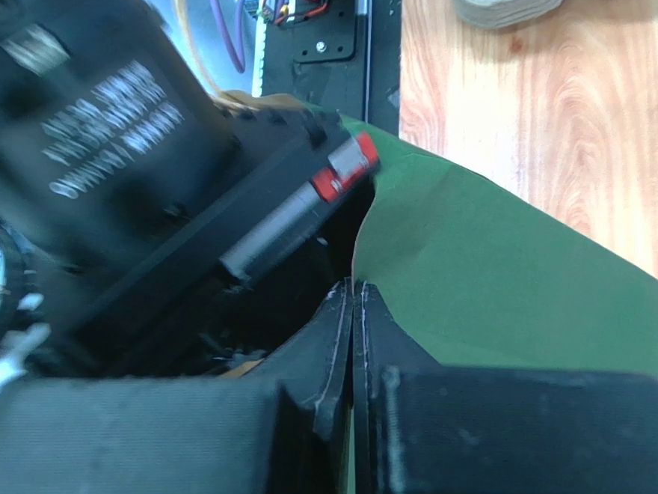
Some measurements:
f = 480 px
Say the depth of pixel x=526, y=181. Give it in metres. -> Roughly 0.446 m from the viewpoint.
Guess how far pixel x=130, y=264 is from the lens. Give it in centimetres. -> About 10.3 cm.
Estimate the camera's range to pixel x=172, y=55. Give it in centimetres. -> Roughly 10.6 cm from the viewpoint.
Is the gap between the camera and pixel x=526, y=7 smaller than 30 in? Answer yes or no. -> Yes
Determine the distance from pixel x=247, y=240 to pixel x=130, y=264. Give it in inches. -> About 1.0 in apart.
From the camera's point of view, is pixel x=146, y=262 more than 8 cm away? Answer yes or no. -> Yes
